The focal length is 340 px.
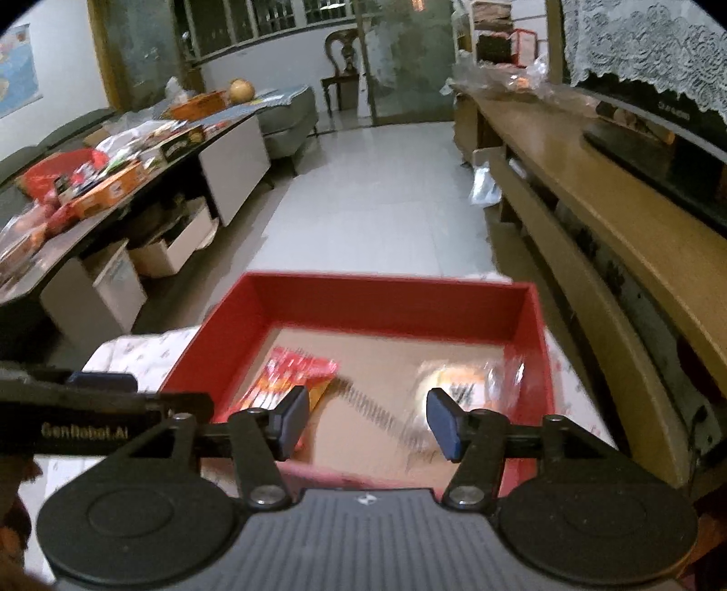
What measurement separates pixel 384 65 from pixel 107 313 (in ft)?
8.100

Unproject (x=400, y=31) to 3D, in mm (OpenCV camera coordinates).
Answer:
(250, -2057, 1797)

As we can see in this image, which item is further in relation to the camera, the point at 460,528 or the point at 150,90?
the point at 150,90

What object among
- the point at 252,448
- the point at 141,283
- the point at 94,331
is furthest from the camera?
the point at 141,283

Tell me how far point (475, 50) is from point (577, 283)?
53.60 inches

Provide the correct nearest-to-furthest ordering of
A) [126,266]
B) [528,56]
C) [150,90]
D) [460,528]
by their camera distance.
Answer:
[460,528] < [126,266] < [528,56] < [150,90]

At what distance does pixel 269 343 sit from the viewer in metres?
0.351

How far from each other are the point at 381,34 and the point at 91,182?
88.08 inches

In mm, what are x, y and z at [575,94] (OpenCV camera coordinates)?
(532, -563, 602)

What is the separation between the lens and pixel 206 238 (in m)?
0.907

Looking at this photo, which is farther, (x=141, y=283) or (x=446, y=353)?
(x=141, y=283)

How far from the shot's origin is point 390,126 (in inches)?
85.54

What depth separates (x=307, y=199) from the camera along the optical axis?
4.349 ft

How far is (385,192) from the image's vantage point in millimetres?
1276

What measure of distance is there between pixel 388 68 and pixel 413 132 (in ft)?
2.152

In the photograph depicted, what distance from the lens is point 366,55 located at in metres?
1.943

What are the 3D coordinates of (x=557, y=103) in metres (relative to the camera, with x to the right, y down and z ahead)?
(0.496, -0.550, 0.648)

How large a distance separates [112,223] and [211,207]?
1.475ft

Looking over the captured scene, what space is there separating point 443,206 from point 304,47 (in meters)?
3.007

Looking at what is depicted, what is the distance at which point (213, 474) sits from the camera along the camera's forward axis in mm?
241

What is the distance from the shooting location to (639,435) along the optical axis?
0.204 m

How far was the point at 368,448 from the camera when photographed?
25.1 centimetres

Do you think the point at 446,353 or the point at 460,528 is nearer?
the point at 460,528
